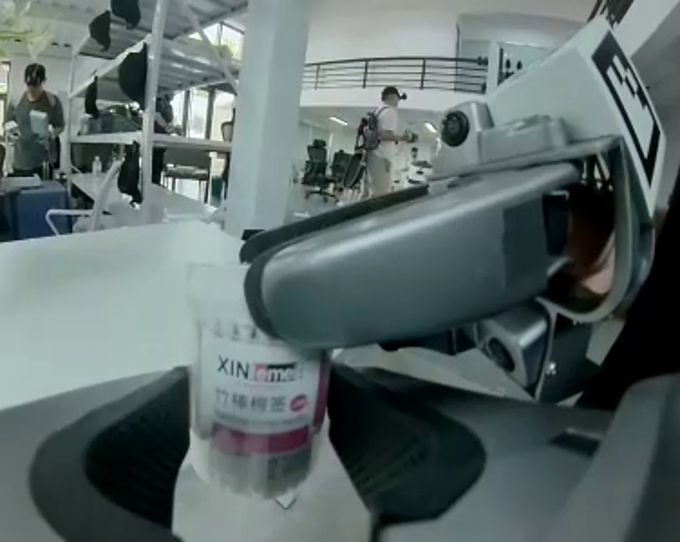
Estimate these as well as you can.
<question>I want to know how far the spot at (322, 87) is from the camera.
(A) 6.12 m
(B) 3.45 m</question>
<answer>A</answer>
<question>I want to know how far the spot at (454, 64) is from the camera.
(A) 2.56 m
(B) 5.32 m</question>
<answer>B</answer>
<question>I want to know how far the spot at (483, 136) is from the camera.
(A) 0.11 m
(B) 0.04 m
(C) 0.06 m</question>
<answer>A</answer>
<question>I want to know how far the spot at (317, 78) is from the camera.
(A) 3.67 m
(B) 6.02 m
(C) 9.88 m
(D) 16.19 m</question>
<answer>B</answer>
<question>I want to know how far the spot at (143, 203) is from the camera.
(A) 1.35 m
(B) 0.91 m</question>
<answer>B</answer>
